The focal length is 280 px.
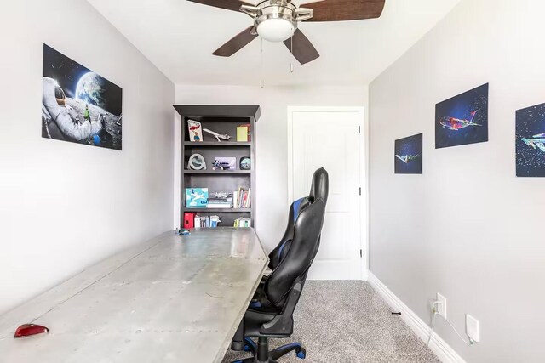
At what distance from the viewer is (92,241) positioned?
1.74m

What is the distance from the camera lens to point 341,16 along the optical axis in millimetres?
1390

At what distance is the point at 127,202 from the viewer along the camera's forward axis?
7.12ft

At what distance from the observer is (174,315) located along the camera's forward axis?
0.94 m

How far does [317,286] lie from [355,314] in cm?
70

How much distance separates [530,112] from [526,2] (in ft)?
1.69

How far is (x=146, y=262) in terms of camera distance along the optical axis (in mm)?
1584

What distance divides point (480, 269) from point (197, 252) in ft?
5.41

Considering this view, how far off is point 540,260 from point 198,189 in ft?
9.13

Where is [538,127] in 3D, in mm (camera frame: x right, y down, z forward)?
(1153, -236, 1206)

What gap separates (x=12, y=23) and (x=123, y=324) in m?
1.36

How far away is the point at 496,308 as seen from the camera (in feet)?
4.68

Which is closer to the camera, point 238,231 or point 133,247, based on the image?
point 133,247

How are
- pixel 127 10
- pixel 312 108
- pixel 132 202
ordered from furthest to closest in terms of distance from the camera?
pixel 312 108, pixel 132 202, pixel 127 10

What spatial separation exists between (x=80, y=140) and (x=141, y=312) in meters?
1.18

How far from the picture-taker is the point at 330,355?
73.8 inches

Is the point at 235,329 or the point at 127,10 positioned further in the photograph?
the point at 127,10

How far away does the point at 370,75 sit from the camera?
9.69ft

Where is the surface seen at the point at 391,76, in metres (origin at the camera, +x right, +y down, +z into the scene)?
(1.14, -1.02, 2.68)

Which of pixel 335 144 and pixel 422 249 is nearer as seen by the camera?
pixel 422 249

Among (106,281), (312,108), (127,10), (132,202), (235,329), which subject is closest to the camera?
(235,329)

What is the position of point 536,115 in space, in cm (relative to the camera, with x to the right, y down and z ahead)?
(115, -29, 122)

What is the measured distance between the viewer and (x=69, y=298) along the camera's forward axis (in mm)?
1113
